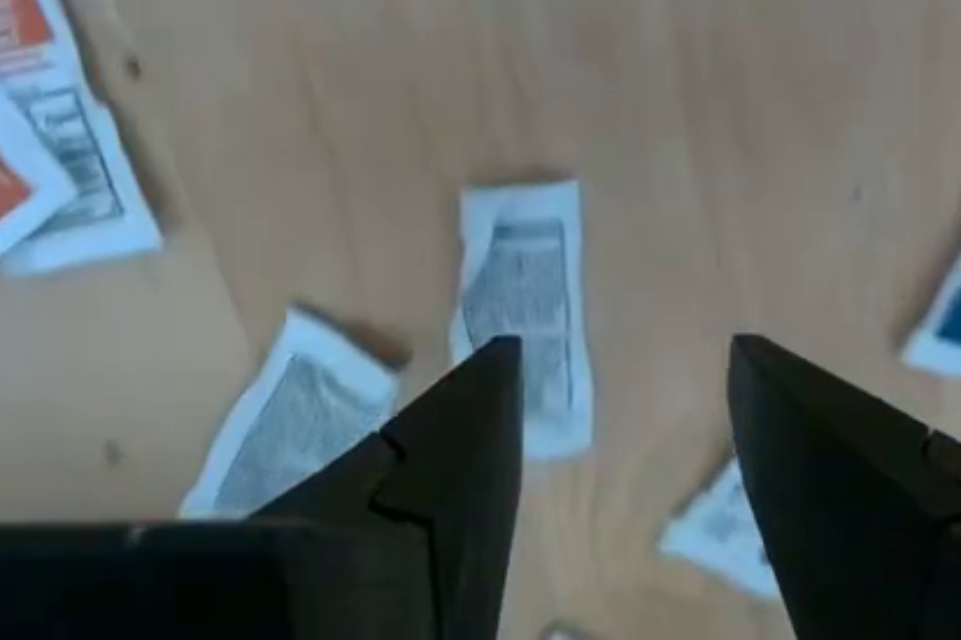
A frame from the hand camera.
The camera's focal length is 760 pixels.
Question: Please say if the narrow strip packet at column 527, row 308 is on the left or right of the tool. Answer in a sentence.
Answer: From the hand's current position, the narrow strip packet at column 527, row 308 is to the left.

